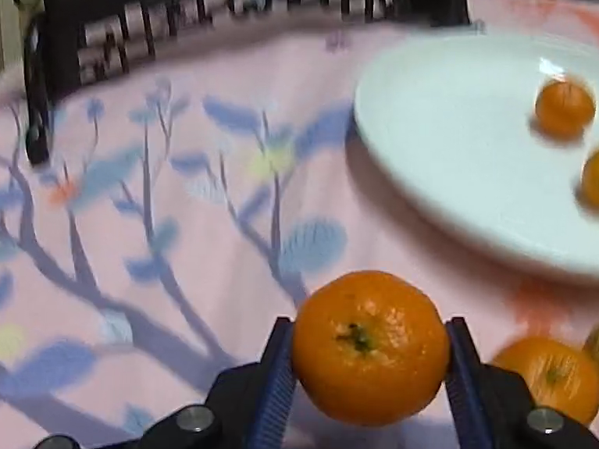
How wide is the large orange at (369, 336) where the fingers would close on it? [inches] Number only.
1.4
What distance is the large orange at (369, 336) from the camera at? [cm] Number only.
10.3
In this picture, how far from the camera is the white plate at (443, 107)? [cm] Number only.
31.8
